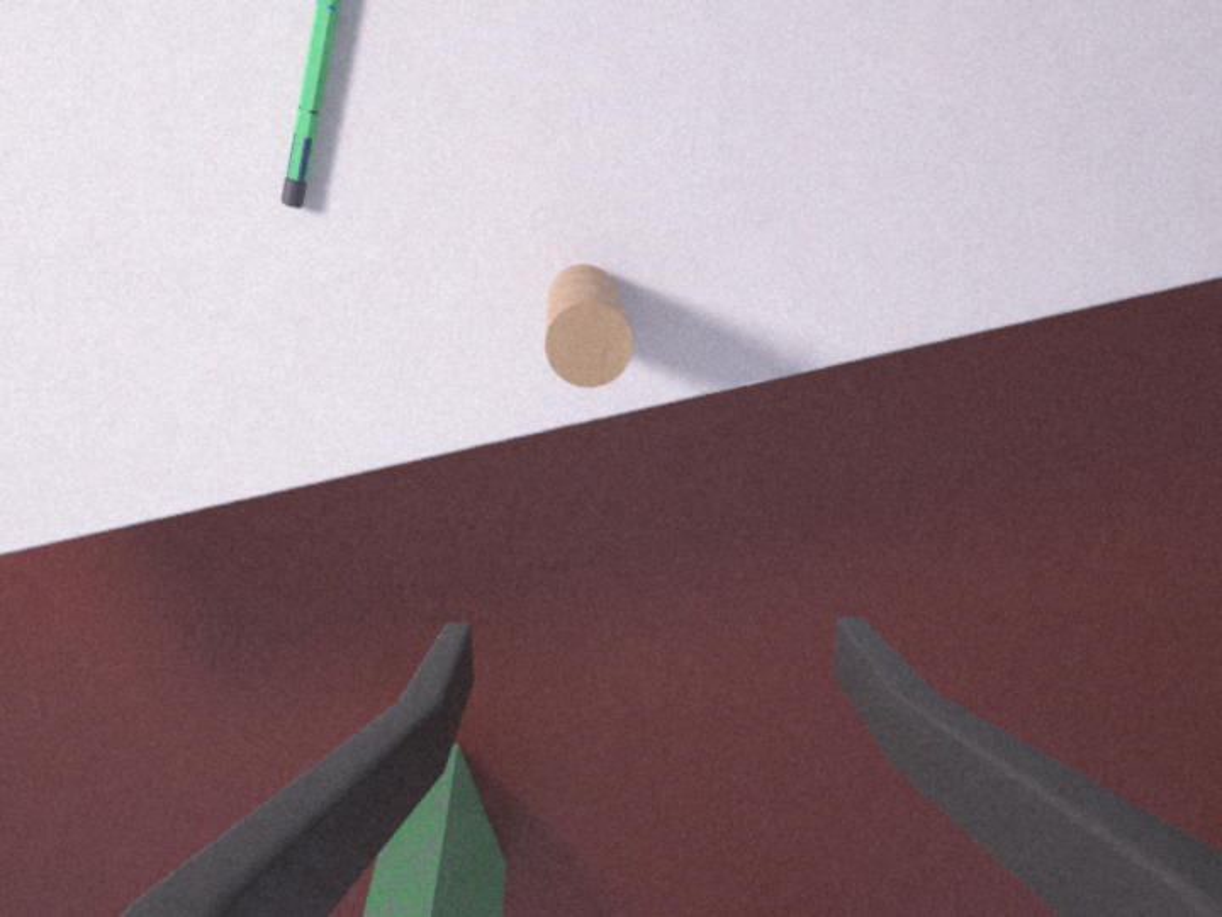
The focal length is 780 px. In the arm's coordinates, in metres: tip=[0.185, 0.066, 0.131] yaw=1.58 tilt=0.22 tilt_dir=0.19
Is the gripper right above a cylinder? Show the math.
Cylinder: at (586, 328)
Where the gripper would land: (601, 350)
Error right in the picture ~ -0.006 m
Error up in the picture ~ 0.010 m
Picture right, in the arm's axes = (cos(yaw), sin(yaw)) = (cos(1.58), sin(1.58)) = (-0.009, 1.000)
Picture up, in the arm's axes = (-sin(yaw), cos(yaw)) = (-1.000, -0.009)
Move = error right * picture right + error up * picture up = -0.006 * (-0.009, 1.000) + 0.010 * (-1.000, -0.009) = (-0.010, -0.006) m
Goal = tip + move = (0.185, 0.066) + (-0.010, -0.006) = (0.175, 0.060) m
Length of the move = sqrt((-0.010)**2 + (-0.006)**2) = 0.012 m
Lined up (within 0.02 m)? 0.012 < 0.02, so yes
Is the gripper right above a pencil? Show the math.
Pencil: at (309, 102)
Where the gripper would land: (601, 350)
Error right in the picture ~ -0.127 m
Error up in the picture ~ 0.097 m
Picture right, in the arm's axes = (cos(yaw), sin(yaw)) = (cos(1.58), sin(1.58)) = (-0.009, 1.000)
Picture up, in the arm's axes = (-sin(yaw), cos(yaw)) = (-1.000, -0.009)
Move = error right * picture right + error up * picture up = -0.127 * (-0.009, 1.000) + 0.097 * (-1.000, -0.009) = (-0.096, -0.128) m
Goal = tip + move = (0.185, 0.066) + (-0.096, -0.128) = (0.089, -0.062) m
Length of the move = sqrt((-0.096)**2 + (-0.128)**2) = 0.160 m
Lined up (within 0.02 m)? 0.160 >= 0.02, so no
